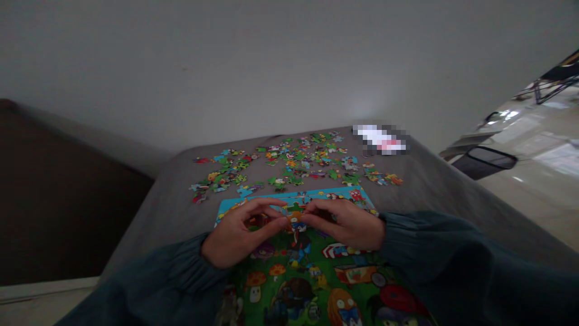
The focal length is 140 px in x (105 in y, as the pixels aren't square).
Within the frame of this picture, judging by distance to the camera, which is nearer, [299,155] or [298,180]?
[298,180]

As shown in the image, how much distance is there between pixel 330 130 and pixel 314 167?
0.669 feet

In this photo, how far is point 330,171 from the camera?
0.352 meters

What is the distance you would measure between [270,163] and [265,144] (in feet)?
0.308

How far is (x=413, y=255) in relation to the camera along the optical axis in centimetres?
15.7

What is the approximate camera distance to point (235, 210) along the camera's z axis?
19.1cm

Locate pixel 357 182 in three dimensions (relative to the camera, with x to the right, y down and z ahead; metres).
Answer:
(0.142, 0.055, 0.326)

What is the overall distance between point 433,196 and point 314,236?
25.9 cm

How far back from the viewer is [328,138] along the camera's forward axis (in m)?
0.449

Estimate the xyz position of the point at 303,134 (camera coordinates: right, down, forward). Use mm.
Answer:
(30, -123, 465)

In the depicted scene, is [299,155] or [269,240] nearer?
[269,240]

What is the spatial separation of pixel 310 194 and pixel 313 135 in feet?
0.863

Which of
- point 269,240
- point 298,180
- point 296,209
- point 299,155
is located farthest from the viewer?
point 299,155

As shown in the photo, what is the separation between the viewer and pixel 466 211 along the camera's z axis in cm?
26.0

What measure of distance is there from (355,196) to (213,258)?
0.858ft

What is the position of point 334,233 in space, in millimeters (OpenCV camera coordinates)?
(53, 119, 187)

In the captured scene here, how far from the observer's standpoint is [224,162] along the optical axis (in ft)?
1.265

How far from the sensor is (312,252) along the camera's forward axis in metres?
0.225

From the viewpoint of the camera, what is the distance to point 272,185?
0.330 meters

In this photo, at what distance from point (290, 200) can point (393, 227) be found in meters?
0.177

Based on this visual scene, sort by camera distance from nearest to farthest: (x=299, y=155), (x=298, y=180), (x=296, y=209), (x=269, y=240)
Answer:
(x=296, y=209), (x=269, y=240), (x=298, y=180), (x=299, y=155)

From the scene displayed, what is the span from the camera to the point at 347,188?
0.313 m
